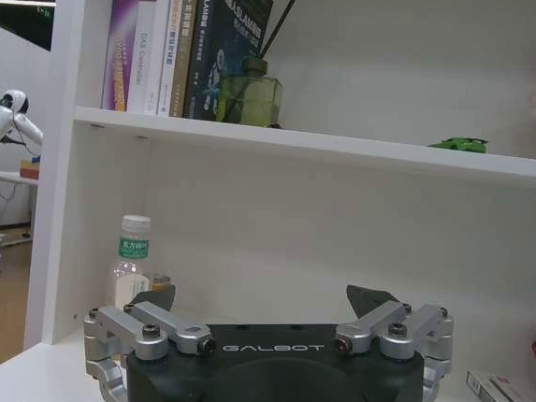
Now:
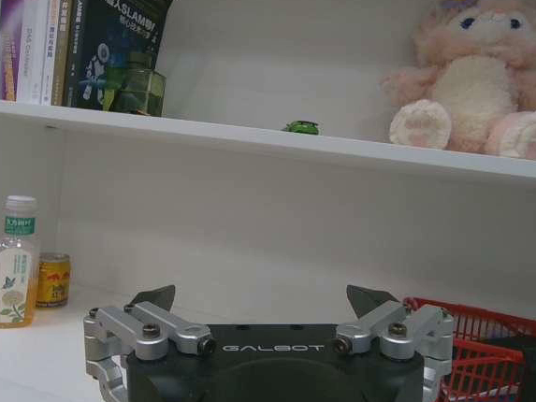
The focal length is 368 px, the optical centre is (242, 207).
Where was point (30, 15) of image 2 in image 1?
[145, 19]
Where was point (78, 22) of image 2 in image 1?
[203, 27]
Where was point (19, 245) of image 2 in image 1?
[134, 270]
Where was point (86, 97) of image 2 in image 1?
[206, 108]
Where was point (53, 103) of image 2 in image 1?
[172, 114]
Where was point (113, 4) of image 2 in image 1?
[231, 6]
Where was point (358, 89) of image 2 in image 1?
[484, 99]
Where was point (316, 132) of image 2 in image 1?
[483, 150]
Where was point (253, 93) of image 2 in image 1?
[364, 103]
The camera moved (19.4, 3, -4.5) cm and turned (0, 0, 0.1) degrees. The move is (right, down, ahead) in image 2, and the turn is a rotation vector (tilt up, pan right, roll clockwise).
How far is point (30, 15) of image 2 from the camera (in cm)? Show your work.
Same point in image 1: (145, 19)
Lens distortion: small
Without the rotation = (145, 19) rotated by (0, 0, -0.1) degrees = (145, 19)
Disparity in x = 145 - 30 = 115 px
Pixels from centre = 145 - 242 = -97 px
Depth = (focal length × move right - pixels from centre × move ahead) / disparity = (368 × 19.4 - (-97) × (-4.5)) / 115 = (7139.2 - 436.5) / 115 = 6702.7 / 115 = 58.3 cm
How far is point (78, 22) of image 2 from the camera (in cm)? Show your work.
Same point in image 1: (203, 27)
Lens distortion: small
Without the rotation = (203, 27) rotated by (0, 0, -0.1) degrees = (203, 27)
Disparity in x = 203 - 78 = 125 px
Pixels from centre = 203 - 242 = -39 px
Depth = (focal length × move right - pixels from centre × move ahead) / disparity = (368 × 19.4 - (-39) × (-4.5)) / 125 = (7139.2 - 175.5) / 125 = 6963.7 / 125 = 55.7 cm
